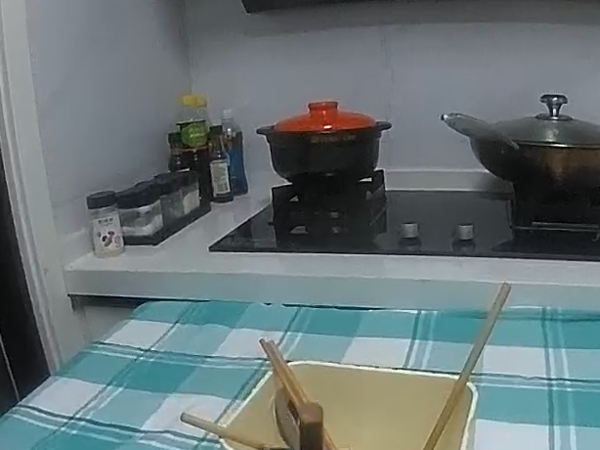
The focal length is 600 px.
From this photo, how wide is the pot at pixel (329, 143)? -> Around 197 millimeters
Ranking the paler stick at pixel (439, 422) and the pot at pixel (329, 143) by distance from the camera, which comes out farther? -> The pot
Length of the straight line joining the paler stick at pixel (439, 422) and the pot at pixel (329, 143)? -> Around 689 millimeters
